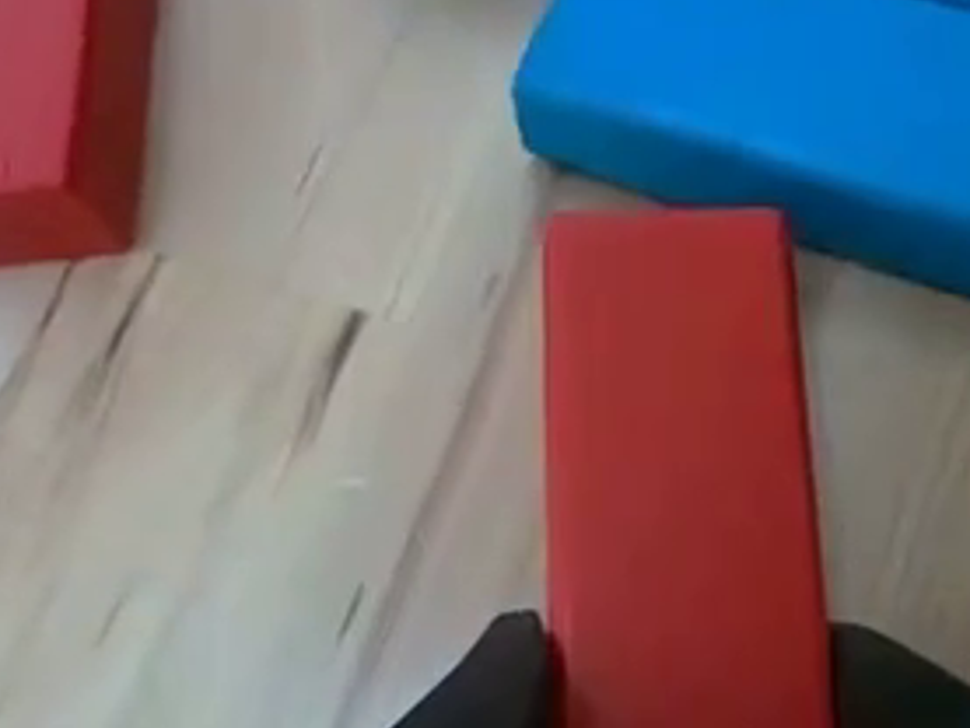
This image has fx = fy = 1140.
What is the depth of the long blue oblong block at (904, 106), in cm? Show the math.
Actual size ≈ 2.3 cm
Endpoints: (862, 260), (932, 4)
Size in pixels = sqrt((932 - 862)^2 + (260 - 4)^2) = 265 px
Distance = focal length * actual size / size in pixels = 1140 * 2.3 / 265 = 9.9 cm
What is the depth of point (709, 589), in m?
0.093
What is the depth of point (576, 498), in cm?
9.7
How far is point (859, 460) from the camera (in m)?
0.094
